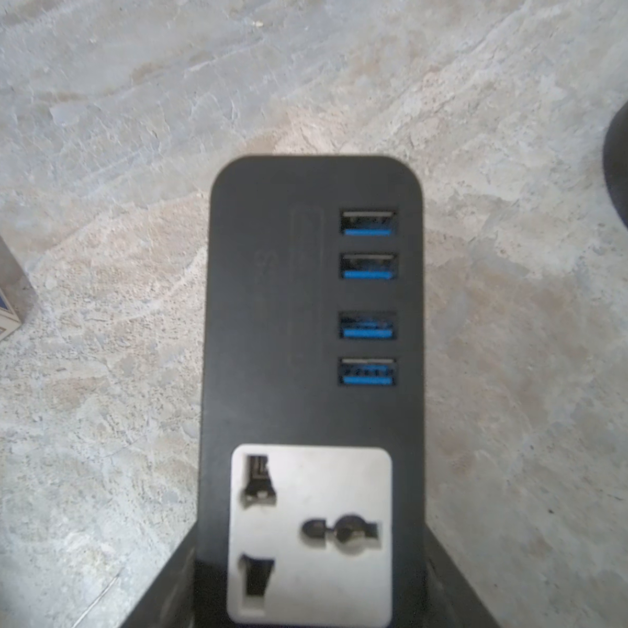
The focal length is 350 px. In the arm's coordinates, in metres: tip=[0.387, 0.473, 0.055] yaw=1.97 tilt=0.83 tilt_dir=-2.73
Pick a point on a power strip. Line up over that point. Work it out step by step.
Power strip: at (307, 304)
Where the gripper would land: (308, 532)
Gap right in the image ≈ -0.001 m
Gap up in the image ≈ 0.045 m
Image right, in the arm's axes = (cos(yaw), sin(yaw)) = (cos(1.97), sin(1.97)) = (-0.389, 0.921)
Image up, in the arm's axes = (-sin(yaw), cos(yaw)) = (-0.921, -0.389)
Move = gap right * image right + gap up * image up = -0.001 * (-0.389, 0.921) + 0.045 * (-0.921, -0.389) = (-0.041, -0.018) m
Target = tip + move = (0.387, 0.473) + (-0.041, -0.018) = (0.346, 0.455) m
Length of the move = sqrt((-0.041)^2 + (-0.018)^2) = 0.045 m
Lined up before the move (within 0.02 m)? 0.045 >= 0.02, so no
